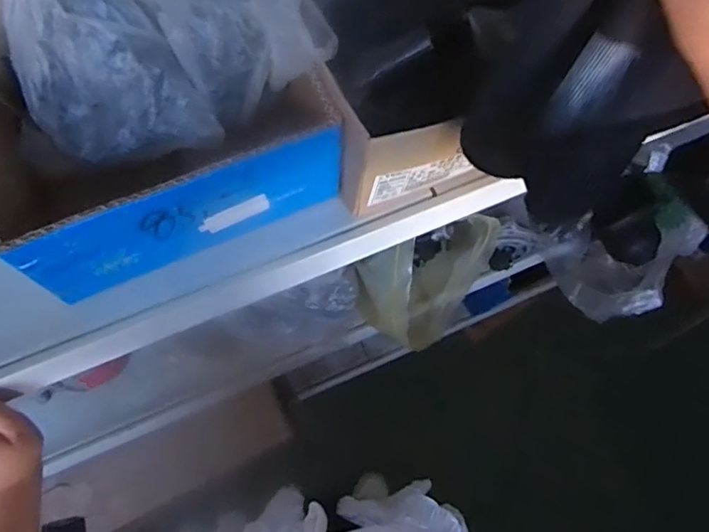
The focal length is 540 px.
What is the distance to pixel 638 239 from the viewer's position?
0.80 meters

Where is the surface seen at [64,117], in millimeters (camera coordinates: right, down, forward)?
(-218, -111, 394)

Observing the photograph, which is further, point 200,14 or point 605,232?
point 605,232

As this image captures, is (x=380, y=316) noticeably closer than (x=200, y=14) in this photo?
No

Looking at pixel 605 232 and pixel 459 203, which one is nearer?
pixel 459 203

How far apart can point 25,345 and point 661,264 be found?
0.80 m

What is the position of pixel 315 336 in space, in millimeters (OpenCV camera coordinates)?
(-55, 98, 747)

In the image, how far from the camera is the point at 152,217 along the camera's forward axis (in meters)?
0.36

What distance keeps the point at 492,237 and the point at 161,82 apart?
0.49 m

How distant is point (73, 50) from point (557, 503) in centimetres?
87.6

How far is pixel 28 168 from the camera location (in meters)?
0.42

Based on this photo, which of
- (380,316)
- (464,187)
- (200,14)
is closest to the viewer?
(200,14)

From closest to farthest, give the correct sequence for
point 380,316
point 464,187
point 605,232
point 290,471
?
point 464,187 → point 380,316 → point 605,232 → point 290,471

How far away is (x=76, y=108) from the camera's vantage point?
39.3cm

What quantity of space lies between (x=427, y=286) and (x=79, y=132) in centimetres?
53.4

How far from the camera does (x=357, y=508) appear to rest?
52.8 cm

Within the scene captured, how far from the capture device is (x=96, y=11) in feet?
1.19

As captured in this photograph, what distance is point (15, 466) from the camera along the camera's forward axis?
41.1cm

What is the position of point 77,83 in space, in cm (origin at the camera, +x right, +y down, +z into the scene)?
(-20.2, -13.3, 38.2)

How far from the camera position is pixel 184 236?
1.297ft

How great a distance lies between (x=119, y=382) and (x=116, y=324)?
327 millimetres

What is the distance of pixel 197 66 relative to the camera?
383 mm

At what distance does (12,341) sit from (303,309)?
357 millimetres
